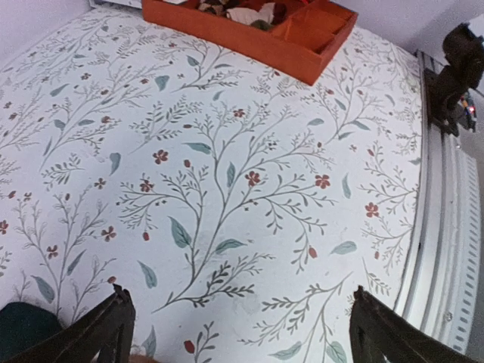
### Which way and how far, on each of its three axes, should the hand travel to reach the orange tray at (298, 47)? (in centimetres) Format: JSON Use signs: + is right and up and forward.
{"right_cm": 7.6, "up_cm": 11.1, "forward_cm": 28.6}

